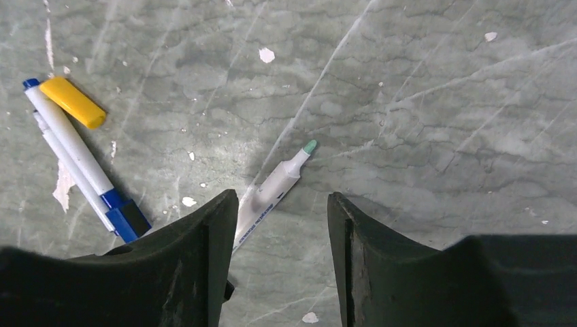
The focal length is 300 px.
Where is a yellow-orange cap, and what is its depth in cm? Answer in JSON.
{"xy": [72, 102], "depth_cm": 15.5}
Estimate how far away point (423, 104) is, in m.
0.137
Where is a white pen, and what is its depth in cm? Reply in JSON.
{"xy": [275, 187], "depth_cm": 15.9}
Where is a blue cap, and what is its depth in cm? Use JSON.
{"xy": [122, 212], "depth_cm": 17.0}
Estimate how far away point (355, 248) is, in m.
0.092
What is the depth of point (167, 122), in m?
0.160
